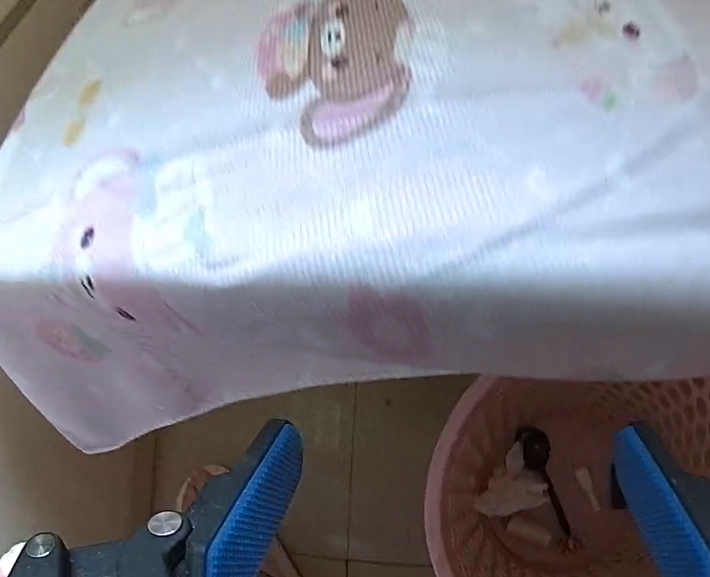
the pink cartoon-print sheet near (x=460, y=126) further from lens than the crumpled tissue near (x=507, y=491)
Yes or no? No
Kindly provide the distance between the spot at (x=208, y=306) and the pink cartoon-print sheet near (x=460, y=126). 7.9 cm
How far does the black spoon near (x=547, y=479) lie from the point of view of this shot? 43.9 cm
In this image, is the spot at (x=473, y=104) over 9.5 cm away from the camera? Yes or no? Yes
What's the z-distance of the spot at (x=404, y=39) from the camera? 13.7 cm
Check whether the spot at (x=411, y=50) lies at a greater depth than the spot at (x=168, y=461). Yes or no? No
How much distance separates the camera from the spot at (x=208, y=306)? 12.0 cm
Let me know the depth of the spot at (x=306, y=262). 11.1 cm
